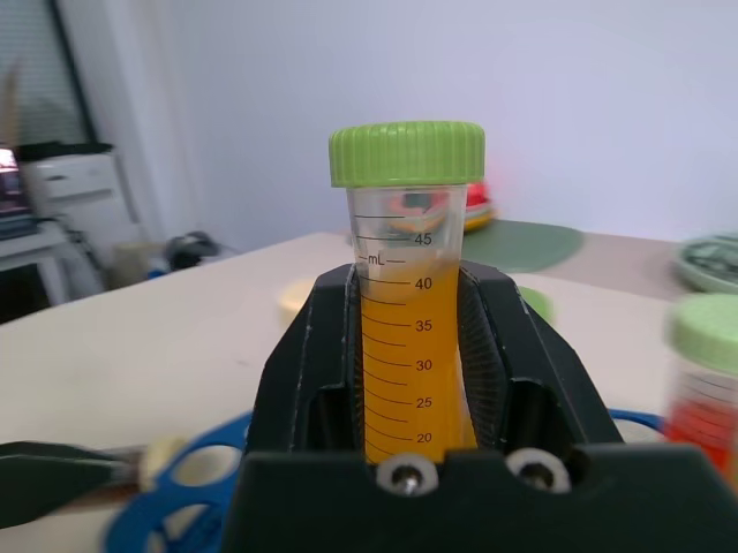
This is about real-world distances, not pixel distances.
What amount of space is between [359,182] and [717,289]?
0.42 m

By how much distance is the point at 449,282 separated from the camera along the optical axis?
95mm

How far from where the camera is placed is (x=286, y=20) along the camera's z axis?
856 millimetres

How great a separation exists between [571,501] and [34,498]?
0.522ft

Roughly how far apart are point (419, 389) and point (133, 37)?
1462 mm

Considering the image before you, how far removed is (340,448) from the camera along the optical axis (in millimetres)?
68

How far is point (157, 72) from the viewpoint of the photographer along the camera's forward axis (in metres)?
1.28

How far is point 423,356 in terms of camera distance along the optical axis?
0.10 meters

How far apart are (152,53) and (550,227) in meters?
1.19

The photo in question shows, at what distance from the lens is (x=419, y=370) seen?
98mm

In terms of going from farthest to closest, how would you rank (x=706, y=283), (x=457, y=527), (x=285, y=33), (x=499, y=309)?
(x=285, y=33)
(x=706, y=283)
(x=499, y=309)
(x=457, y=527)

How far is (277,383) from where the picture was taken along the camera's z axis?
6.6 centimetres

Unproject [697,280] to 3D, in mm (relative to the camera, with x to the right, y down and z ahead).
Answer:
(296, 4, 405)

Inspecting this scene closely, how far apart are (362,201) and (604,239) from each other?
1.869 ft

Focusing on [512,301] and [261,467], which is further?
[512,301]

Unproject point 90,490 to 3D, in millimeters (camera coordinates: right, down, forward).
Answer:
(-87, 69, 144)

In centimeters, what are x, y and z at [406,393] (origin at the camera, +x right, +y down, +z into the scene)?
(0.9, 2.6, 10.0)

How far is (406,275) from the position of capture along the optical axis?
9.2 cm

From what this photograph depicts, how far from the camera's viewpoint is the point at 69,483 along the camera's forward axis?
0.465ft

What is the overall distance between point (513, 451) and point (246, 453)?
39 mm

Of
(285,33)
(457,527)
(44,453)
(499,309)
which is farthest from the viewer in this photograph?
(285,33)

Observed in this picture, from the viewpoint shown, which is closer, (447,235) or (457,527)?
(457,527)

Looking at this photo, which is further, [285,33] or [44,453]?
[285,33]
